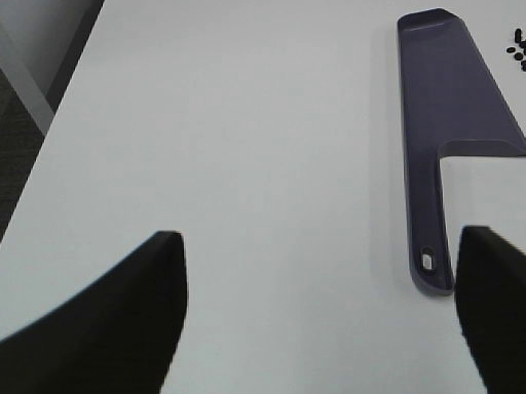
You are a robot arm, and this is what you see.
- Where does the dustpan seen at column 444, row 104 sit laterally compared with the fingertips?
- right 12.1 centimetres
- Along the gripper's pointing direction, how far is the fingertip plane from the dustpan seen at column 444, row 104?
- 34.5 centimetres
